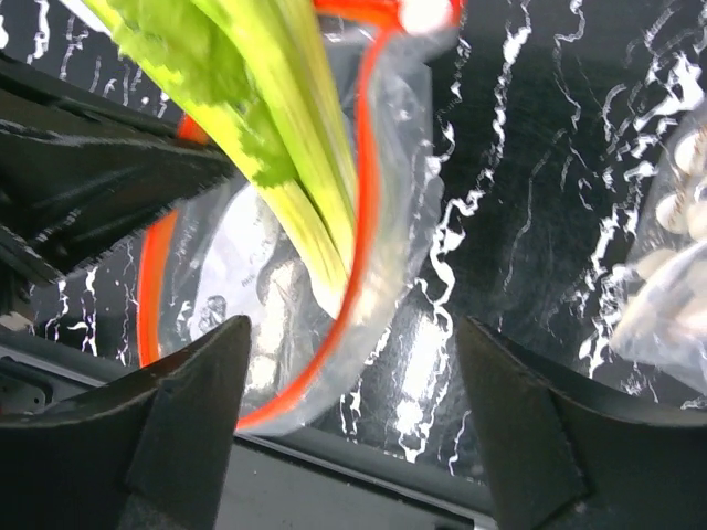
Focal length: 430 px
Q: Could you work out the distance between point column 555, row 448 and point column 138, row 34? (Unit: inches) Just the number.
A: 6.1
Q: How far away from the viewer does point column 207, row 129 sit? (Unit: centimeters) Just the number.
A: 15.6
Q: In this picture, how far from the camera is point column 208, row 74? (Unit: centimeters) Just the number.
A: 14.3
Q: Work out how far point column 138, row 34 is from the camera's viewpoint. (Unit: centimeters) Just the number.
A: 12.9
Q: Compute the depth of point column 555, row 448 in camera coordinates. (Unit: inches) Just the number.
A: 3.0
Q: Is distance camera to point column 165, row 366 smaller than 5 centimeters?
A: No.
